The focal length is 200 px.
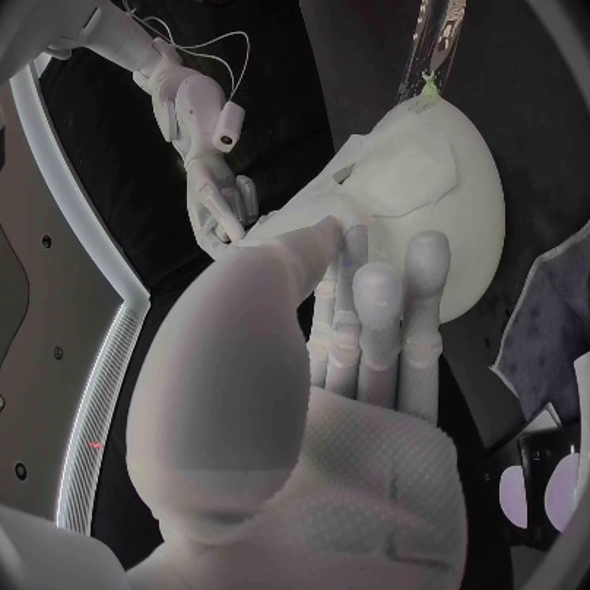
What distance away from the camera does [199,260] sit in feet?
4.092

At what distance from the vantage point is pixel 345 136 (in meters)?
0.429

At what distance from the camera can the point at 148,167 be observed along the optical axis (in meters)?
0.838

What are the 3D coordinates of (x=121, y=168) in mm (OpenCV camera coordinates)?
(-994, -590, 794)

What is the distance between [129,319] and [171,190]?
781 millimetres

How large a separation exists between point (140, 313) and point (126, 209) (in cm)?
61.2

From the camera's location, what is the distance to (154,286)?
52.01 inches

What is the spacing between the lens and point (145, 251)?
114.2 centimetres

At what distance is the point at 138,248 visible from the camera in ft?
3.661

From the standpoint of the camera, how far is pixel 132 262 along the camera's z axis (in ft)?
3.819

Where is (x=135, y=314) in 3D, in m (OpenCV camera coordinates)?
(-1.147, 0.114, 1.152)

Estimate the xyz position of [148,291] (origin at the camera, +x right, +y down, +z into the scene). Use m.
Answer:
(-1.144, -0.023, 1.302)

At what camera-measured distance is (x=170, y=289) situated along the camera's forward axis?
1.300 meters

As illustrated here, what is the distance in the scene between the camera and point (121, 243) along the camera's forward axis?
1064 mm
